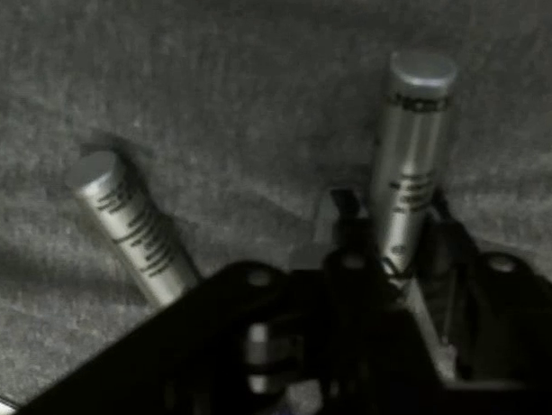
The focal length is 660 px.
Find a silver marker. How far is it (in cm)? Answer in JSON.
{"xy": [424, 72], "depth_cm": 13.3}
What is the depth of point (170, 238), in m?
0.184
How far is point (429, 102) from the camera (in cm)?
13.2
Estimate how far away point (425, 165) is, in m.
0.139
